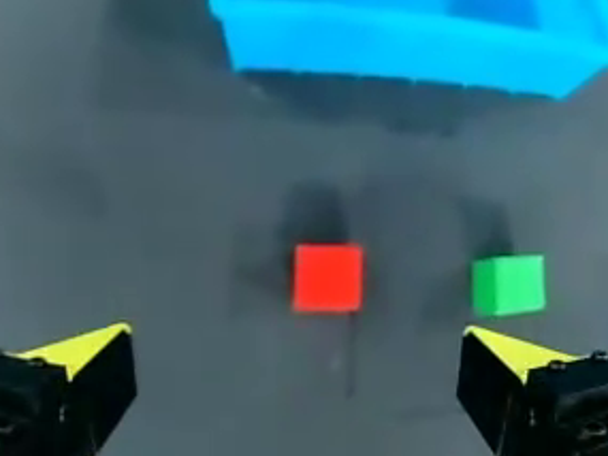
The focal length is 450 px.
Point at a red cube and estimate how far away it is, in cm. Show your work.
Pixel: (329, 275)
Edges: (293, 279), (363, 279)
Apparent span = 363 - 293 = 70 px
Physical span ≈ 3.3 cm
Distance = focal length * physical span / apparent span = 450 * 3.3 / 70 = 21.2 cm
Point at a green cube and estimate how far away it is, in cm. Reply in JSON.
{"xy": [510, 284], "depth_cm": 20.7}
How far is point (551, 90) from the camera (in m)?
0.255
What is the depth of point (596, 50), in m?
0.198
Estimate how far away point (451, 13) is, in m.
0.279
